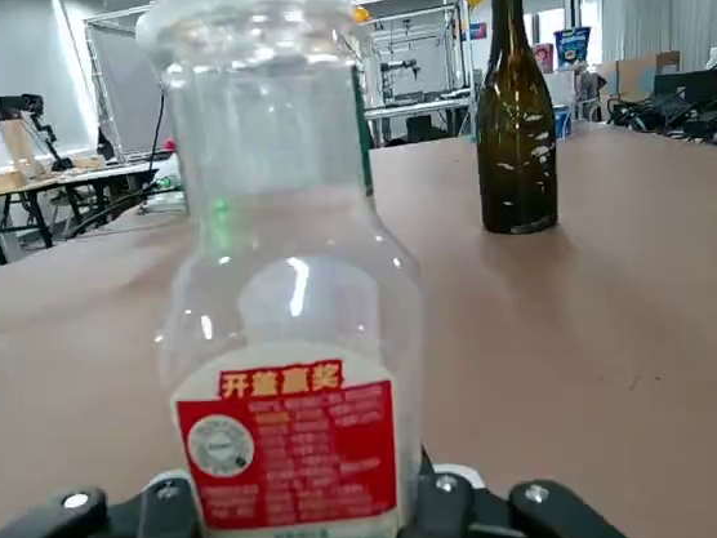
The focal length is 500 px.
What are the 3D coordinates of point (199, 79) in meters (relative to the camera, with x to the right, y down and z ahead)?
(-0.029, -0.035, 0.091)

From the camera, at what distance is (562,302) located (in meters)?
0.379

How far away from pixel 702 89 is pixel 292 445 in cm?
153.7

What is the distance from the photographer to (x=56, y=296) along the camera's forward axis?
0.588m

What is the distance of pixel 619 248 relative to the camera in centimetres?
47.2

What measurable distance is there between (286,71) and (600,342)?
0.962ft

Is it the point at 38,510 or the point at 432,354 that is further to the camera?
the point at 432,354

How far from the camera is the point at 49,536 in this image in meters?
0.091

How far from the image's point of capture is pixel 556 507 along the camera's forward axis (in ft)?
0.323

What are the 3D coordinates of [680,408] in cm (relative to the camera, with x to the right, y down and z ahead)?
(16.0, 6.9, 24.8)

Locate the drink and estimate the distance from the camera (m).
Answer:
(285, 334), 0.089 m

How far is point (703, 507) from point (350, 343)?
7.32 inches

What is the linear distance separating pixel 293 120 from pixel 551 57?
56.66 inches

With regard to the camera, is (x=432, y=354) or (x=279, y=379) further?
(x=432, y=354)

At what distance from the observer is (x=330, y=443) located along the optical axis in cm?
9.3

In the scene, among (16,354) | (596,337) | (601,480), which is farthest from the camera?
(16,354)

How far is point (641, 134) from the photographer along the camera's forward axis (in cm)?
112.8

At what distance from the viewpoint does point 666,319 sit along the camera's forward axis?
33.3cm
